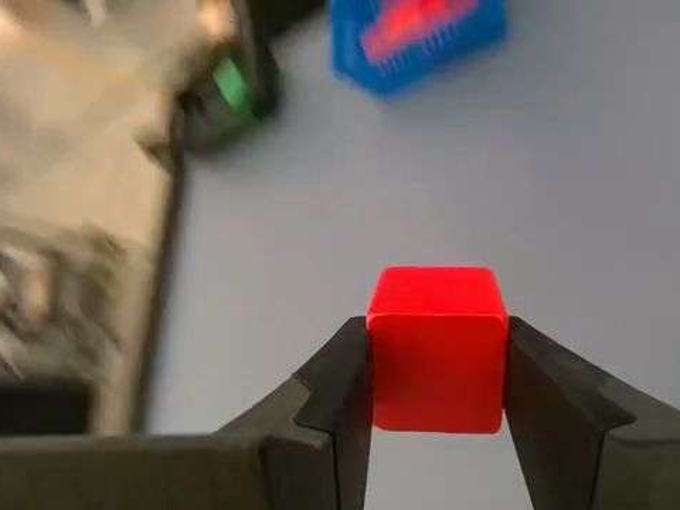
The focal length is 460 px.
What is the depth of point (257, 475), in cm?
3.5
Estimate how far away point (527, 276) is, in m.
0.298
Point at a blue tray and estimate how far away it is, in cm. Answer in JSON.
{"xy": [418, 40], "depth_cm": 35.3}
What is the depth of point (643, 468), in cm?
5.0
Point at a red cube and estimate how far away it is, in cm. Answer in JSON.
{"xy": [434, 347], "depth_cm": 9.5}
